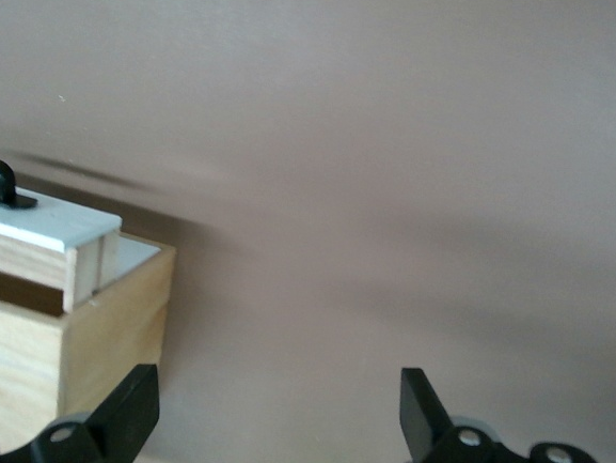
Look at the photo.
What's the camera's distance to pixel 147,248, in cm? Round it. roughly 50 centimetres
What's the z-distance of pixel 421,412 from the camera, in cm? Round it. roughly 12 centimetres
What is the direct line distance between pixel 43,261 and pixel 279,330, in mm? roughly 286 millimetres
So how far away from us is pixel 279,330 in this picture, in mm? roughly 534 millimetres
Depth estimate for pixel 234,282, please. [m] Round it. roughly 0.52 metres
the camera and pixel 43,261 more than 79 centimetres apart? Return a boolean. false
